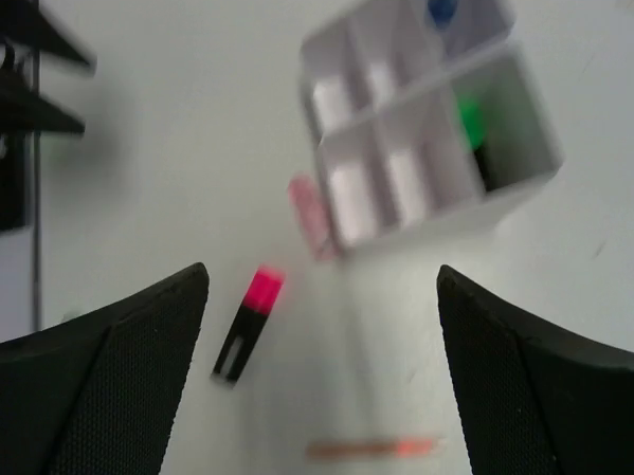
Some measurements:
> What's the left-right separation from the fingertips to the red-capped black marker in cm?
6.9 centimeters left
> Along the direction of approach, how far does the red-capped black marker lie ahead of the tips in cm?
9.6 centimeters
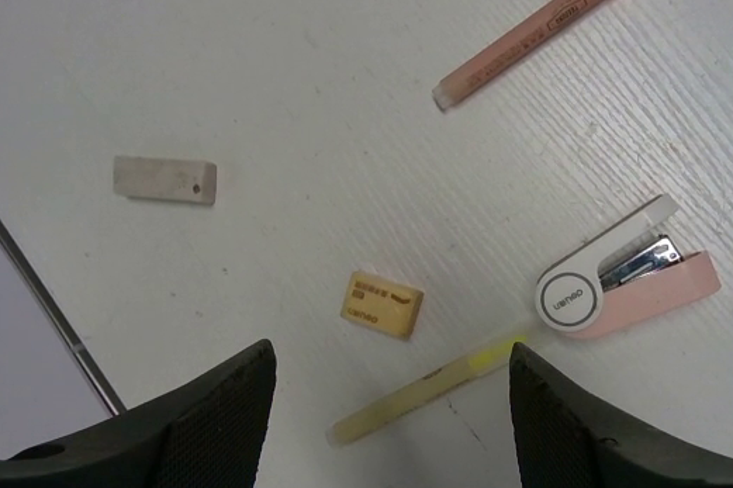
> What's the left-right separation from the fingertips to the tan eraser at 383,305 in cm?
0.8 centimeters left
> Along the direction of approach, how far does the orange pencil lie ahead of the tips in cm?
14.8 centimeters
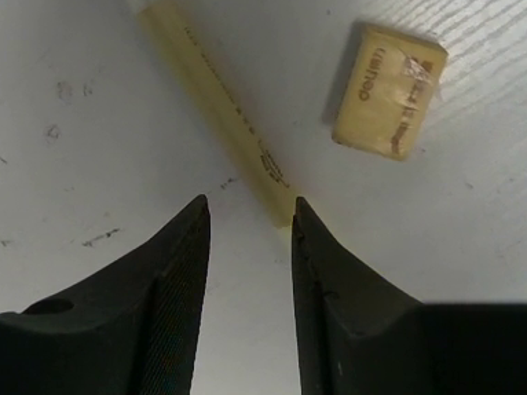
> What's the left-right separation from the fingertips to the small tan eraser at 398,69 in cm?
3.9 centimeters right
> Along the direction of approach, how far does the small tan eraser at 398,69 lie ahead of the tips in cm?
2.4 centimeters
